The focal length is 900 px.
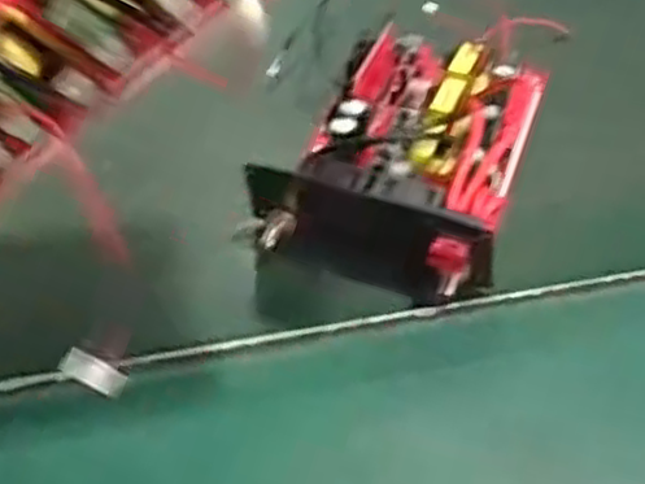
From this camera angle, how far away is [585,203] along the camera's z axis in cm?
90.8

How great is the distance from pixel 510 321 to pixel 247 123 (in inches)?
9.45

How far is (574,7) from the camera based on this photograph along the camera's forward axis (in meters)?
0.92

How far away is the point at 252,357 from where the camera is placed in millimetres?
459

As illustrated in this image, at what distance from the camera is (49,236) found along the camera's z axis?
594 millimetres

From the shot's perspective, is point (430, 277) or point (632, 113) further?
point (632, 113)

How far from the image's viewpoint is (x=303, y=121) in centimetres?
63.6

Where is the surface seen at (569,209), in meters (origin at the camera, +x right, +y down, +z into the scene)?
(0.254, -0.033, 0.917)

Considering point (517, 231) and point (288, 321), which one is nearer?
point (288, 321)

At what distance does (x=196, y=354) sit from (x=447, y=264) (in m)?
0.13

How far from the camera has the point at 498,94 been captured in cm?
58.0

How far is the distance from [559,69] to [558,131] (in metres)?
0.07

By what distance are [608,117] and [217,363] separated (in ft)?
1.97

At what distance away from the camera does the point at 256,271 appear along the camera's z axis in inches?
19.80

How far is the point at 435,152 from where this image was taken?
522 millimetres

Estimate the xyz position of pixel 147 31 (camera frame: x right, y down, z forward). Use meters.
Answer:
(-0.064, -0.077, 0.332)

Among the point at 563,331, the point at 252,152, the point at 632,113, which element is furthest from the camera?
the point at 632,113

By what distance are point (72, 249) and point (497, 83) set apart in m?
0.30

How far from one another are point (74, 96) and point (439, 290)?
0.22 meters

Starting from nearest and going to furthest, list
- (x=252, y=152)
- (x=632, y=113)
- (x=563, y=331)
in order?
1. (x=563, y=331)
2. (x=252, y=152)
3. (x=632, y=113)

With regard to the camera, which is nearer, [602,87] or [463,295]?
[463,295]

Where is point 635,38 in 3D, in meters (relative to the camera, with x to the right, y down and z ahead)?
(0.316, -0.206, 0.896)

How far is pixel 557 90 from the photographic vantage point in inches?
36.80
